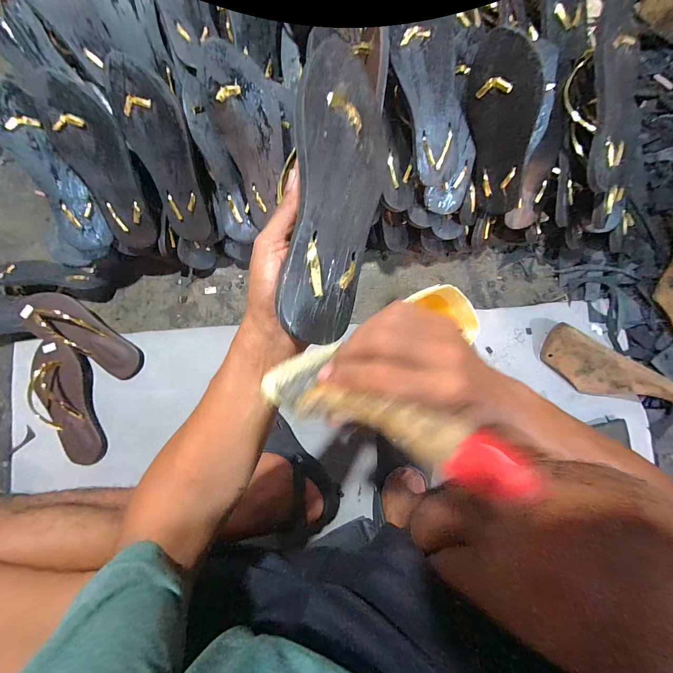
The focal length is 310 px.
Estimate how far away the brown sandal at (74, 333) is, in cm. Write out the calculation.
Edges: (22, 301), (144, 364)
Real span ≈ 27.0 cm
Apparent span = √((144 − 22)² + (364 − 301)²) = 137 px
Depth = focal length × real span / apparent span = 310 × 27.0 / 137 = 61.1 cm
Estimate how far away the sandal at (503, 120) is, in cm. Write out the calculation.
Edges: (526, 36), (483, 206)
Real span ≈ 25.7 cm
Apparent span = √((526 − 483)² + (206 − 36)²) = 175 px
Depth = focal length × real span / apparent span = 310 × 25.7 / 175 = 45.5 cm
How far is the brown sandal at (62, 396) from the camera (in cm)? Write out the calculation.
Edges: (50, 341), (76, 464)
Real span ≈ 23.9 cm
Apparent span = √((76 − 50)² + (464 − 341)²) = 126 px
Depth = focal length × real span / apparent span = 310 × 23.9 / 126 = 58.8 cm
